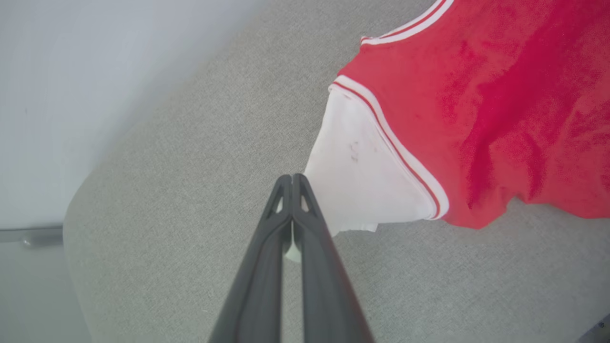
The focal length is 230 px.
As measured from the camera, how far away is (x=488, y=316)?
0.653 ft

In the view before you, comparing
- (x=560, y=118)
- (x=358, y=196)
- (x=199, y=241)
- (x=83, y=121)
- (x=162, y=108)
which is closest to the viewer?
(x=358, y=196)

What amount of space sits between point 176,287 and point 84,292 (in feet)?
0.57

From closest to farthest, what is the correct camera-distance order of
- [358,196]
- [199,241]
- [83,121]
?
[358,196]
[199,241]
[83,121]

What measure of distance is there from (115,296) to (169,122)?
241 mm

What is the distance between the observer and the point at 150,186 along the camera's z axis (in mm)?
309

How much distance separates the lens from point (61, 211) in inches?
21.86

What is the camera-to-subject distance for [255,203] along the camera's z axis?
0.26 m

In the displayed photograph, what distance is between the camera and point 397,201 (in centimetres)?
15.9

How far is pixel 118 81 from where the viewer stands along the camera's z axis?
0.42 metres

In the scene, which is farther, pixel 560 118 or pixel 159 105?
pixel 159 105

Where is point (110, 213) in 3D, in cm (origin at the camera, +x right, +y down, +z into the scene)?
(-27.2, 7.2, 32.0)

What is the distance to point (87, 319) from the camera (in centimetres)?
30.0

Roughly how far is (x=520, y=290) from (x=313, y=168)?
226 mm

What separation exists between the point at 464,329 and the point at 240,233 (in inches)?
9.20

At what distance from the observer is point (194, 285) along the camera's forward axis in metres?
0.26

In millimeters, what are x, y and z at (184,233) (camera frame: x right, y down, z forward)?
(-142, 85, 276)

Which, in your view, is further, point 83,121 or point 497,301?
point 83,121

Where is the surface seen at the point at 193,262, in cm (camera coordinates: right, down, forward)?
(-12.7, 11.5, 26.5)

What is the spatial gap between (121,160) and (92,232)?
112 millimetres

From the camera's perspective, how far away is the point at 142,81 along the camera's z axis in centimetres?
44.8

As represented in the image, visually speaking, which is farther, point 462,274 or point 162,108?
point 162,108

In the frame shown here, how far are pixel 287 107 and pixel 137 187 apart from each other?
0.23 meters
